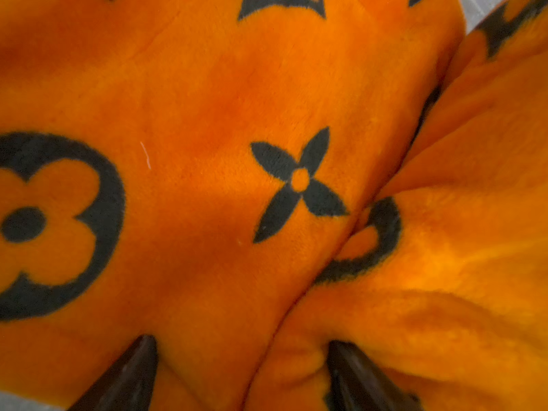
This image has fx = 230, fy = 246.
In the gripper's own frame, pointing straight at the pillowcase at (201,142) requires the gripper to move up.
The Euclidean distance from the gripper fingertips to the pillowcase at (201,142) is 0.08 metres.
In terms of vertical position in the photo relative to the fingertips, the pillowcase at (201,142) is further up.
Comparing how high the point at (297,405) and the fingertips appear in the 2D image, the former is lower.
